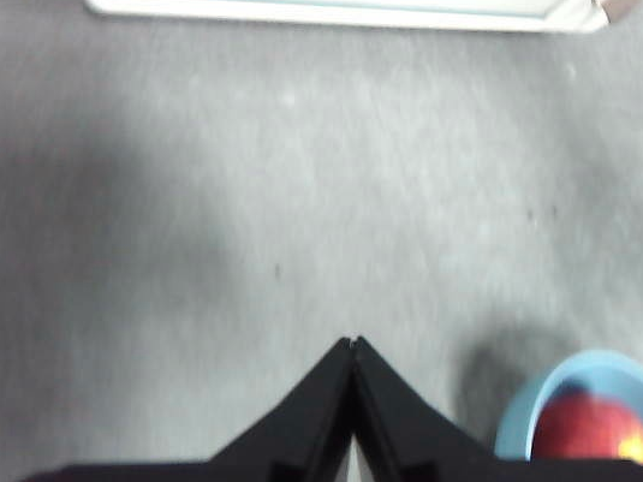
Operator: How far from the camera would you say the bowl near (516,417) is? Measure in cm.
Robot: 28.1 centimeters.
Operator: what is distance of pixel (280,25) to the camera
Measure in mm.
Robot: 344 millimeters.
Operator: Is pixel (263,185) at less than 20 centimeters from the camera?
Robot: No.
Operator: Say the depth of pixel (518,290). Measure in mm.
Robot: 356 millimeters.
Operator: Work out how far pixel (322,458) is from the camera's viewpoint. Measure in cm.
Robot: 8.6 centimeters.
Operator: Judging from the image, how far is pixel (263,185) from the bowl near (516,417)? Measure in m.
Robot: 0.185 meters.
